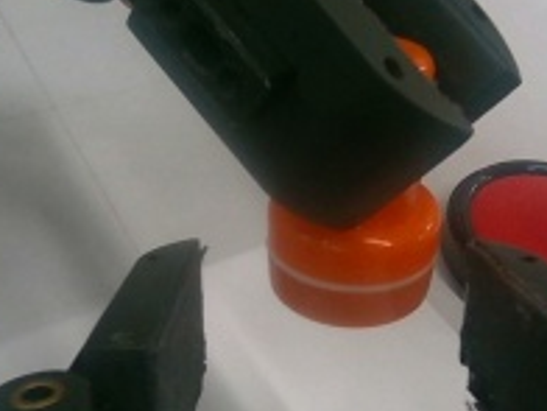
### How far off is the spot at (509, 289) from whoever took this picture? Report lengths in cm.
8.5

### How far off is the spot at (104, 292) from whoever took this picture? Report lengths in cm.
17.5

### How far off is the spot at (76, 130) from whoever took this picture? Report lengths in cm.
22.9

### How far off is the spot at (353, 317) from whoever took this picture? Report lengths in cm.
10.6

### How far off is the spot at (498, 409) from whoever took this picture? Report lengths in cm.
8.8

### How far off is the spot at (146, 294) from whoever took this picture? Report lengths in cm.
8.2

